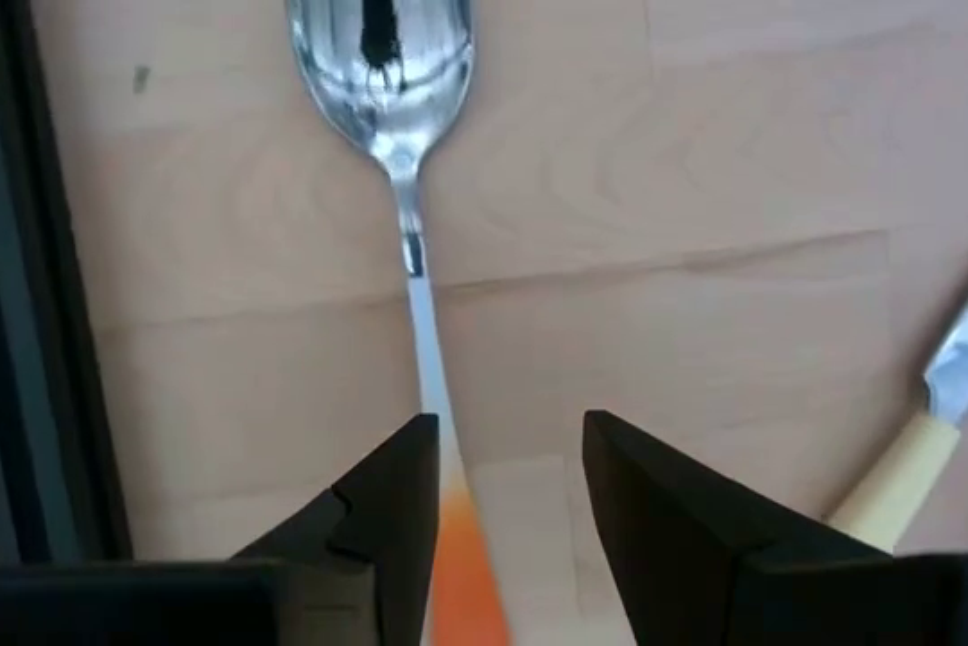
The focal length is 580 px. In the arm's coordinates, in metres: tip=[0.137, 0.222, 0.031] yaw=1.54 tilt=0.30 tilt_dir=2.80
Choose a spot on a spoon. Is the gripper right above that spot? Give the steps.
Spoon: pixel (414, 235)
Going straight down, the gripper lands at: (475, 390)
Offset right in the image: about -0.016 m
Offset up in the image: about 0.040 m
Image right, in the arm's axes = (cos(yaw), sin(yaw)) = (cos(1.54), sin(1.54)) = (0.031, 1.000)
Image up, in the arm's axes = (-sin(yaw), cos(yaw)) = (-1.000, 0.031)
Move = offset right * image right + offset up * image up = -0.016 * (0.031, 1.000) + 0.040 * (-1.000, 0.031) = (-0.040, -0.015) m
Goal = tip + move = (0.137, 0.222) + (-0.040, -0.015) = (0.097, 0.207) m
Distance to move = sqrt((-0.040)^2 + (-0.015)^2) = 0.043 m
Lined up (within 0.02 m)? 0.043 >= 0.02, so no
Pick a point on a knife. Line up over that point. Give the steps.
Knife: pixel (950, 413)
Going straight down, the gripper lands at: (475, 390)
Offset right in the image: about 0.133 m
Offset up in the image: about -0.008 m
Image right, in the arm's axes = (cos(yaw), sin(yaw)) = (cos(1.54), sin(1.54)) = (0.031, 1.000)
Image up, in the arm's axes = (-sin(yaw), cos(yaw)) = (-1.000, 0.031)
Move = offset right * image right + offset up * image up = 0.133 * (0.031, 1.000) + (-0.008) * (-1.000, 0.031) = (0.012, 0.133) m
Goal = tip + move = (0.137, 0.222) + (0.012, 0.133) = (0.149, 0.355) m
Distance to move = sqrt(0.012^2 + 0.133^2) = 0.134 m
Lined up to begin with (within 0.02 m)? 0.134 >= 0.02, so no
